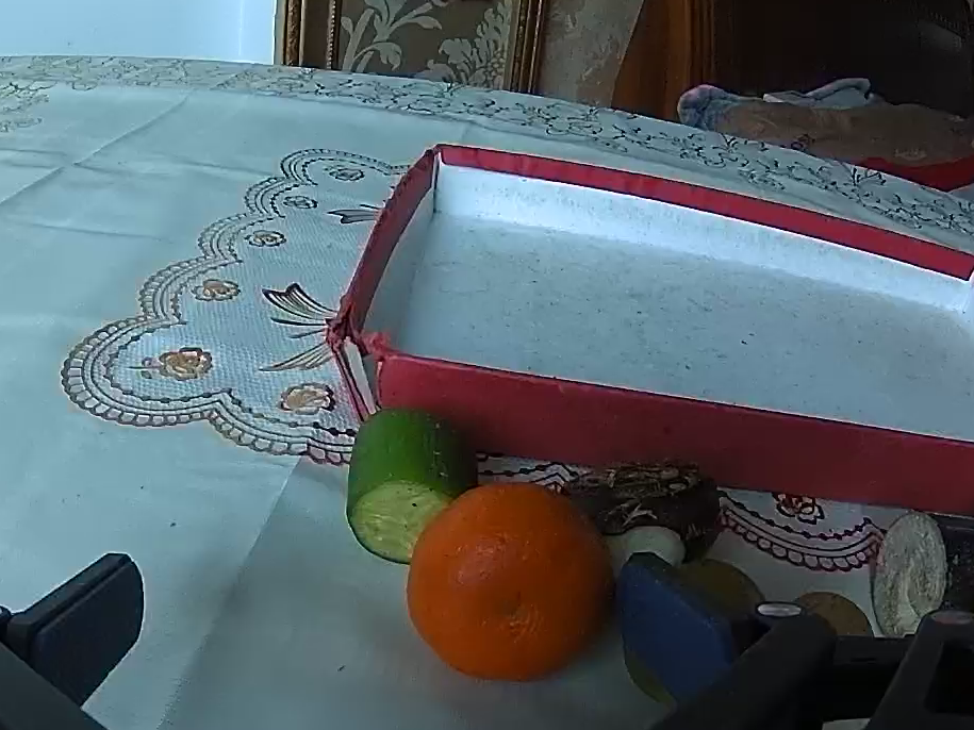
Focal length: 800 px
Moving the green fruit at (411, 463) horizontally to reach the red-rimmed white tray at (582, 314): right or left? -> right
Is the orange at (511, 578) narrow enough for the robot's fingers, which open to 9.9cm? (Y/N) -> Y
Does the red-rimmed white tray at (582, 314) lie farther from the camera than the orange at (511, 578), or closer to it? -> farther
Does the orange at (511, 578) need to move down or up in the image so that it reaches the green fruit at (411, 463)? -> up
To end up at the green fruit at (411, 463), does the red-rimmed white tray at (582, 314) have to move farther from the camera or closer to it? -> closer
